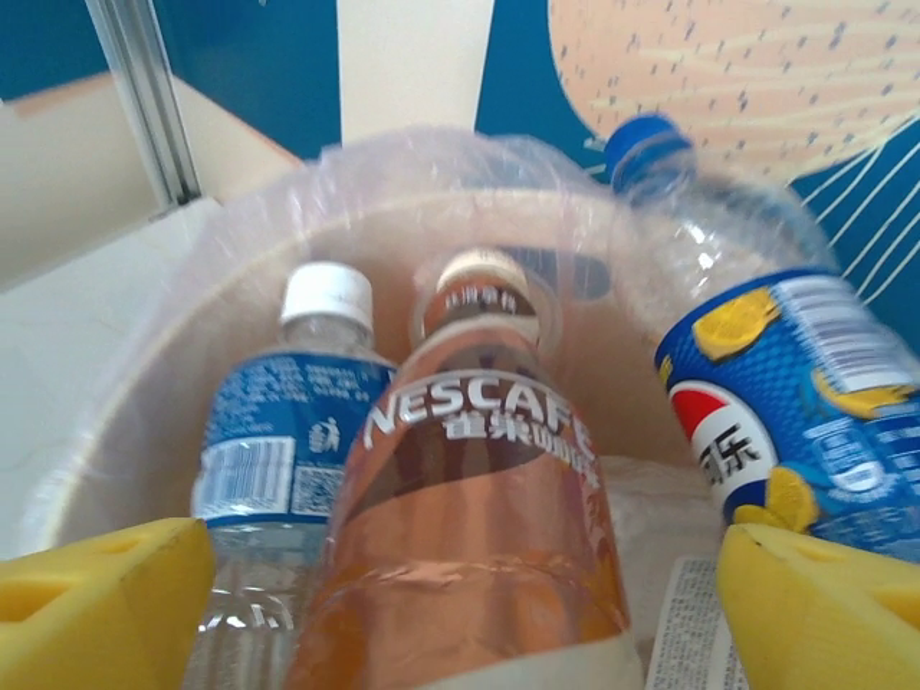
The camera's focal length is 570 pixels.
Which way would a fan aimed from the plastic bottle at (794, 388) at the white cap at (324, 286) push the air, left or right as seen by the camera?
left

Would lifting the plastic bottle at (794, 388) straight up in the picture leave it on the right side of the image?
yes

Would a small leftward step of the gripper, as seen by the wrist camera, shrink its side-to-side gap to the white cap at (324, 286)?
yes

